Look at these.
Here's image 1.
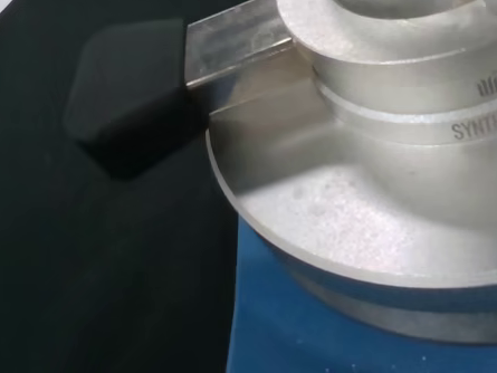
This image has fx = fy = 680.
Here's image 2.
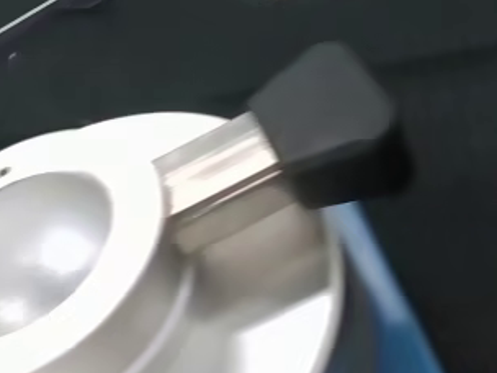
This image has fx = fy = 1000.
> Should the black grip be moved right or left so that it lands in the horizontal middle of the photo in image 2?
left
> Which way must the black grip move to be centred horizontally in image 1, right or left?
right
